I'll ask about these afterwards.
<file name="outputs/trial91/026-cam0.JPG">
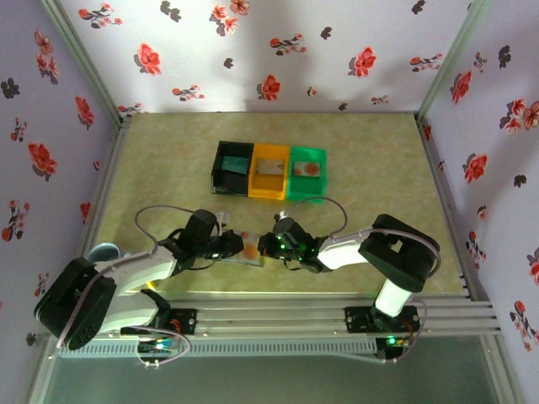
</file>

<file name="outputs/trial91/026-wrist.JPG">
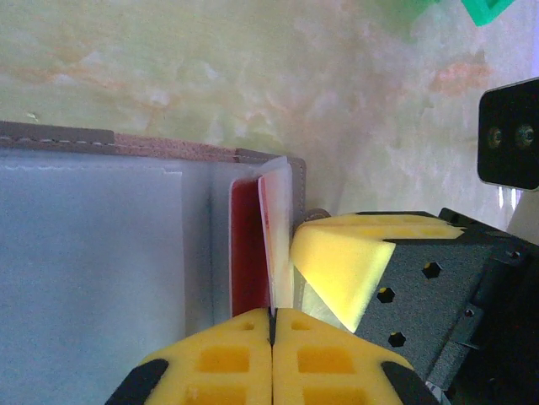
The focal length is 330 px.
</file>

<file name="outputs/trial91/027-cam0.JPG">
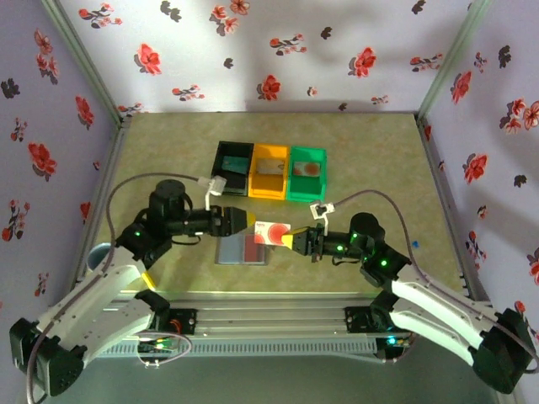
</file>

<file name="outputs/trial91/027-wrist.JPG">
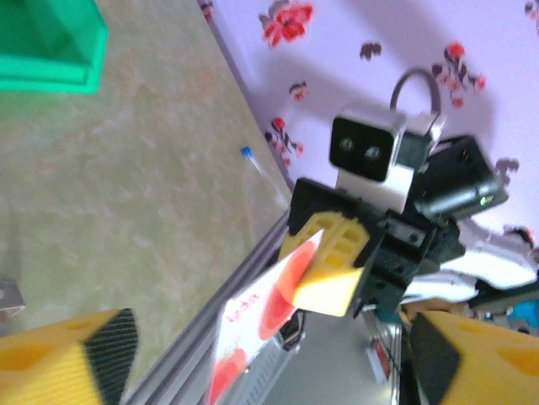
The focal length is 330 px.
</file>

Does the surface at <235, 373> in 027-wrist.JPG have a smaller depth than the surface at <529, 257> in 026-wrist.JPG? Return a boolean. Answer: false
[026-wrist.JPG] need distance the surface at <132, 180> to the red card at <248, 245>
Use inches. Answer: approx. 1.7 inches
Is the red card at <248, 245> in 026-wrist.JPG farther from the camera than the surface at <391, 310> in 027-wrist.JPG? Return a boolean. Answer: false
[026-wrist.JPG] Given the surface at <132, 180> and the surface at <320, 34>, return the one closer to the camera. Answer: the surface at <132, 180>
